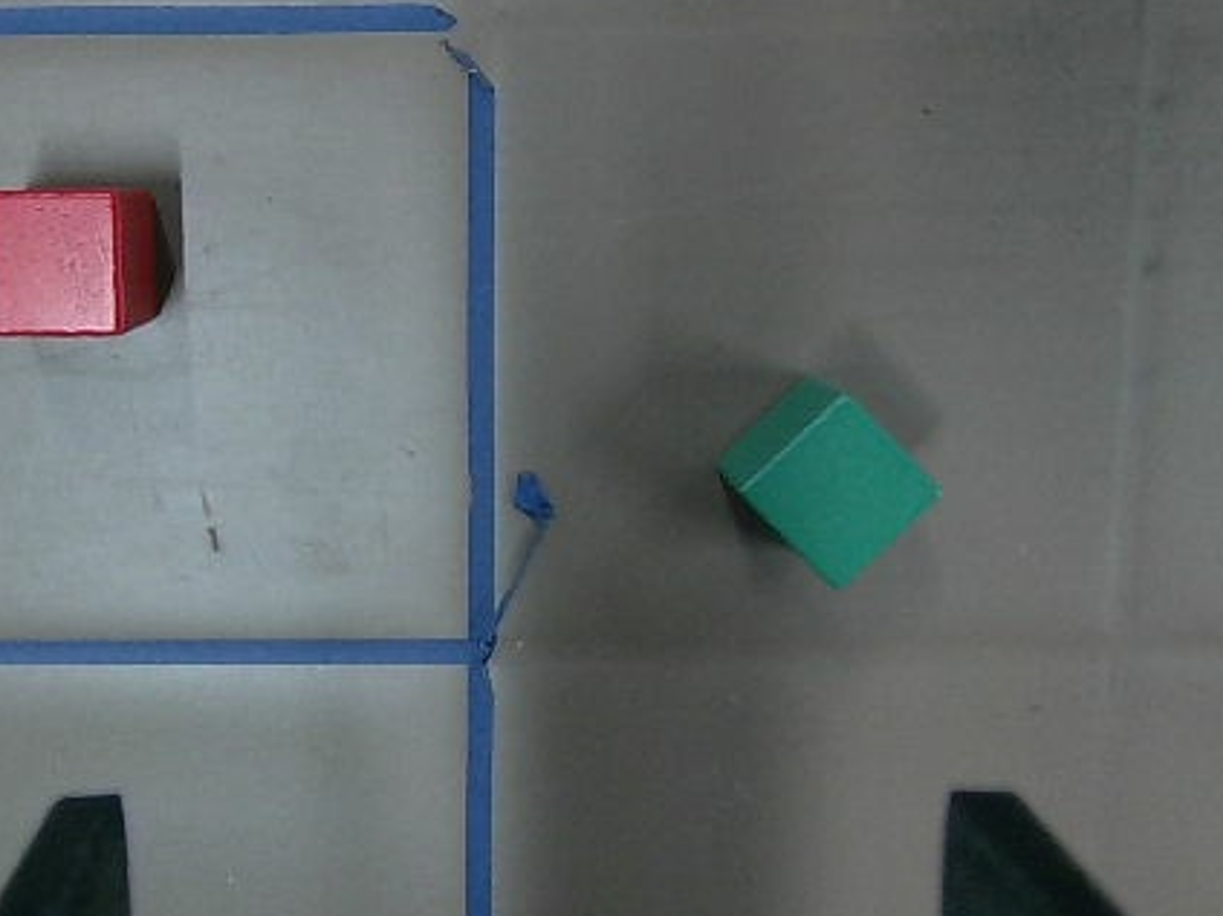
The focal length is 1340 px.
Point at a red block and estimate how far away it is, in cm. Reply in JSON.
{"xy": [70, 261], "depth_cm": 44.5}
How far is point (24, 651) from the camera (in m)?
0.513
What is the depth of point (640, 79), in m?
0.482
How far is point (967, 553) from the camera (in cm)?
50.1
